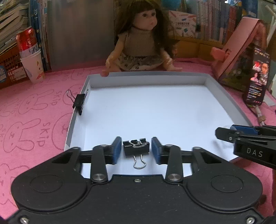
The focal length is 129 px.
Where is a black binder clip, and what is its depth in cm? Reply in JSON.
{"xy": [136, 148], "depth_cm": 15.8}
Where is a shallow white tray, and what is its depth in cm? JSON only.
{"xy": [222, 90], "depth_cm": 24.8}
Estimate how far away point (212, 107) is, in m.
0.25
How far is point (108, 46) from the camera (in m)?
0.37
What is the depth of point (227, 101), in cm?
23.7
